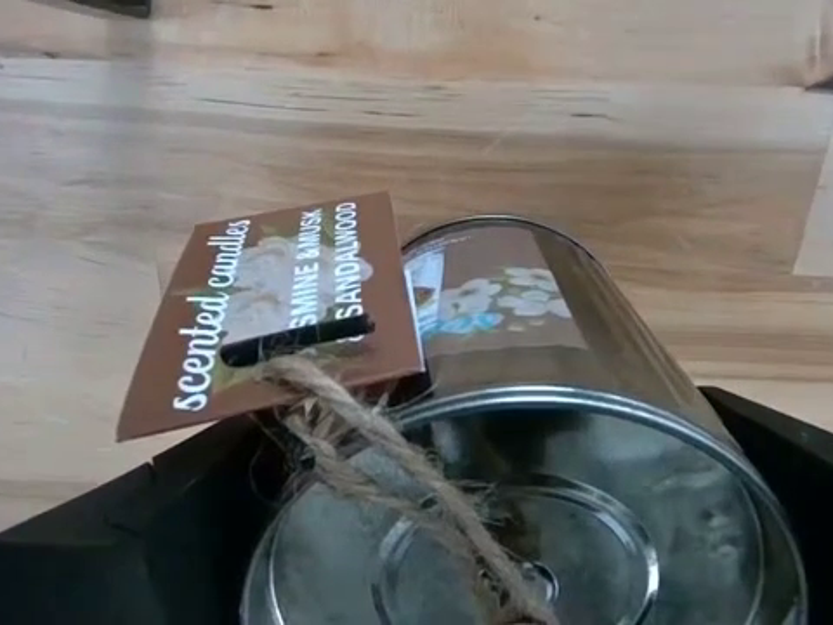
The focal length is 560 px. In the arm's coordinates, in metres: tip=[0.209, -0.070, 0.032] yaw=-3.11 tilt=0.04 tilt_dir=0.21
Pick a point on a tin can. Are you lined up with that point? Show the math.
Tin can: pixel (566, 417)
Going straight down, the gripper lands at: (509, 409)
Offset right in the image: about 0.005 m
Offset up in the image: about 0.020 m
Image right, in the arm's axes = (cos(yaw), sin(yaw)) = (cos(-3.11), sin(-3.11)) = (-1.000, -0.032)
Image up, in the arm's axes = (-sin(yaw), cos(yaw)) = (0.032, -1.000)
Move = offset right * image right + offset up * image up = 0.005 * (-1.000, -0.032) + 0.020 * (0.032, -1.000) = (-0.004, -0.020) m
Goal = tip + move = (0.209, -0.070) + (-0.004, -0.020) = (0.205, -0.090) m
Distance to move = sqrt((-0.004)^2 + (-0.020)^2) = 0.02040 m
Lined up (within 0.02 m)? 0.02040 >= 0.02, so no
